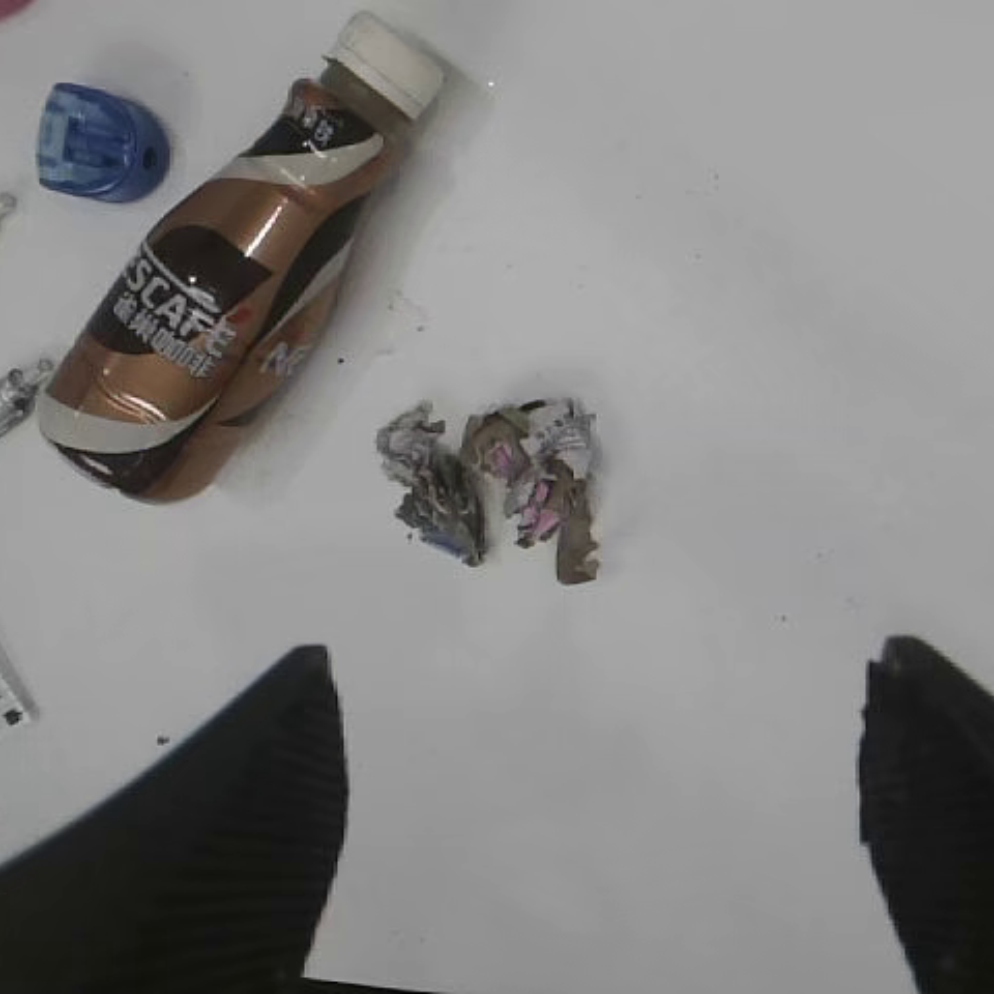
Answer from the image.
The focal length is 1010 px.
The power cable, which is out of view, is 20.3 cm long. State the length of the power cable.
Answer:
20.3 cm
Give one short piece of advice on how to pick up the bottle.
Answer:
Grip it gently around its body, across its length, so that it doesn't roll or get crushed.
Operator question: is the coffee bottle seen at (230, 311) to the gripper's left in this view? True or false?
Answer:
True
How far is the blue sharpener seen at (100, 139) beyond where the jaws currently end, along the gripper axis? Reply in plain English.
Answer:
10.3 inches from the fingertips.
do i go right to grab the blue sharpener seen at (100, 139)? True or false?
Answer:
False
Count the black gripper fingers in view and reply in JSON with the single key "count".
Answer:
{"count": 2}
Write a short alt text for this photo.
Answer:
A gripper's black fingers are open above a white surface with crumpled scraps, a bottle and a small blue object.
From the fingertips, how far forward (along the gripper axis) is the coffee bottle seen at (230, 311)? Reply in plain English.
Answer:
Roughly 7.7 inches ahead of the tips.
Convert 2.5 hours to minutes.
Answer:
150 minutes
